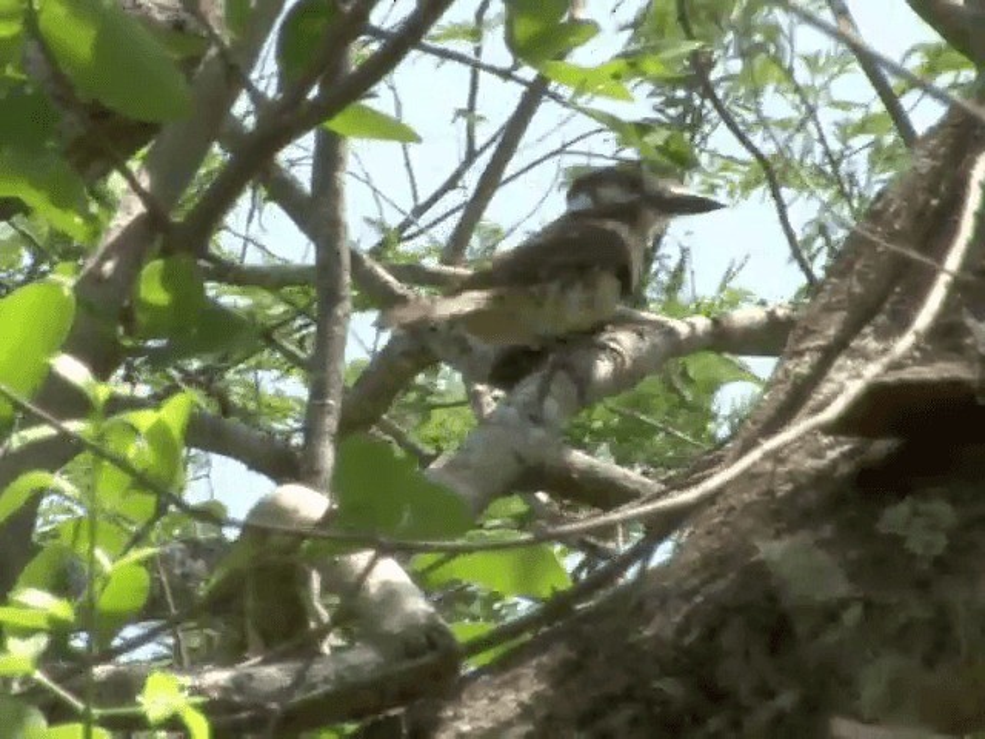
[INFO] line length the brown and white bird near x=565, y=262 to the spot at pixel x=736, y=567 (m): 0.67
[INFO] line length the spot at pixel x=928, y=59 to the spot at pixel x=102, y=325 (m): 0.39
[INFO] the brown and white bird near x=565, y=262 distance from lens (m): 1.42
[INFO] the spot at pixel x=102, y=325 depth estimate (m): 0.80
[INFO] camera range to the spot at pixel x=736, y=567 (m): 0.75
[INFO] estimated depth of the spot at pixel x=574, y=257 (m): 1.43
[INFO] the spot at pixel x=928, y=59 camera depth (m): 1.03
